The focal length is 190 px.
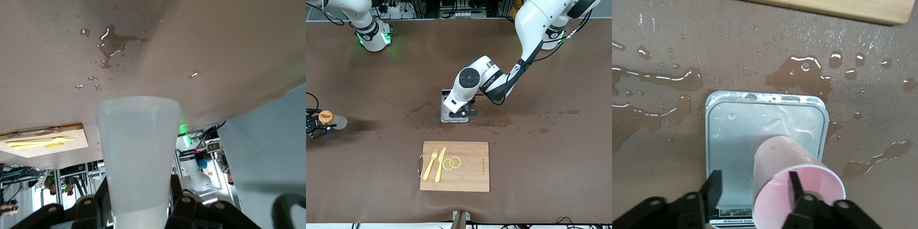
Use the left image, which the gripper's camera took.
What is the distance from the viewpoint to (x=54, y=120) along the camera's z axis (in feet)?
1.49

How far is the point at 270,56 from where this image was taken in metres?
0.38

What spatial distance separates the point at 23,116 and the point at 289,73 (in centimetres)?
69.0

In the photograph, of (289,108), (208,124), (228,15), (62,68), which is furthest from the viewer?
(289,108)

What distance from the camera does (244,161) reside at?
6.236 feet

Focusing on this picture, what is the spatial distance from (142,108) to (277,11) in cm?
25.3

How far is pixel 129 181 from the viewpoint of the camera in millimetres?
128

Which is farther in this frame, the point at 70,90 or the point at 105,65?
the point at 70,90

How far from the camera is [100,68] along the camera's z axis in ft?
0.93

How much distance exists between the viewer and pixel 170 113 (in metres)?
0.13

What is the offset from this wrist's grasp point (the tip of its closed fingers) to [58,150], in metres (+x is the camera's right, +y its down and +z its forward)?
(-0.384, 0.086, 0.592)

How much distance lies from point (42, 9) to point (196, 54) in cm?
22.2

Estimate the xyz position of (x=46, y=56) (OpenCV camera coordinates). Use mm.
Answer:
(-134, -74, 228)

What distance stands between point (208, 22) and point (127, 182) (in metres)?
0.22

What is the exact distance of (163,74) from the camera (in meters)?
0.35

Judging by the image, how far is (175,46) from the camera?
272mm

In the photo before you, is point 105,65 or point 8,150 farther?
point 8,150

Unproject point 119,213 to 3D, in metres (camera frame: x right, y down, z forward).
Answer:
(-0.025, 0.070, 0.131)

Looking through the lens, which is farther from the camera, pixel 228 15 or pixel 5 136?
pixel 5 136

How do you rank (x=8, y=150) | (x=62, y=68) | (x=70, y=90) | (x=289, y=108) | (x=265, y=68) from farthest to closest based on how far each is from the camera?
1. (x=289, y=108)
2. (x=8, y=150)
3. (x=265, y=68)
4. (x=70, y=90)
5. (x=62, y=68)

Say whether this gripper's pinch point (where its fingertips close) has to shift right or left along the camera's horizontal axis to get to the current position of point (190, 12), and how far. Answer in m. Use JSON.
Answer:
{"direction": "right", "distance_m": 0.053}

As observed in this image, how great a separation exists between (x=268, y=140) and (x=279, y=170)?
259 mm

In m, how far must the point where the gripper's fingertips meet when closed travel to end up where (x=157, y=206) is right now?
0.04

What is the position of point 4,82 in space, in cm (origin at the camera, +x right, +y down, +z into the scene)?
(-21.2, -4.6, 26.0)

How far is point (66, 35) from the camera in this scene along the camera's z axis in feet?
0.67

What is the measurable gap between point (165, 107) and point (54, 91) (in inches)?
10.32

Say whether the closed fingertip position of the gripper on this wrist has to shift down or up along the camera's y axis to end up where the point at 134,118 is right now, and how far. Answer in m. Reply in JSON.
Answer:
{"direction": "up", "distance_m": 0.058}
